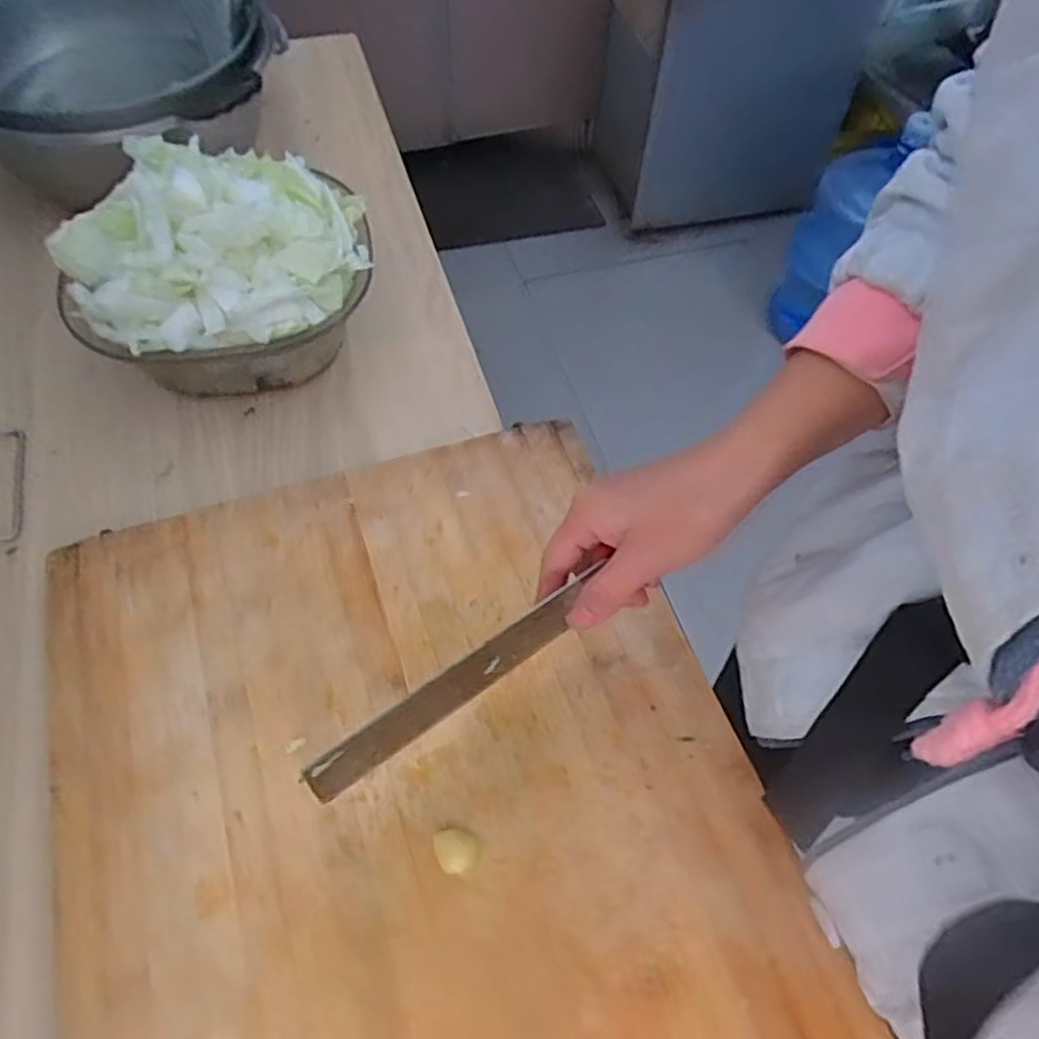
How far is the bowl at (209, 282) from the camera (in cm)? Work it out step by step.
Edge pixels: (47, 249), (373, 249)
True size ≈ 24.1 cm
Size in the image = 373 - 47 = 326 px
Focal length ≈ 730 px
Distance from the camera = focal length * true size / size in the image = 730 * 24.1 / 326 = 54.0 cm
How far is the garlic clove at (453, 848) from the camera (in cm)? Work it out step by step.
Edge pixels: (455, 827), (455, 875)
True size ≈ 2.5 cm
Size in the image = 875 - 827 = 48 px
Distance from the camera = focal length * true size / size in the image = 730 * 2.5 / 48 = 38.0 cm
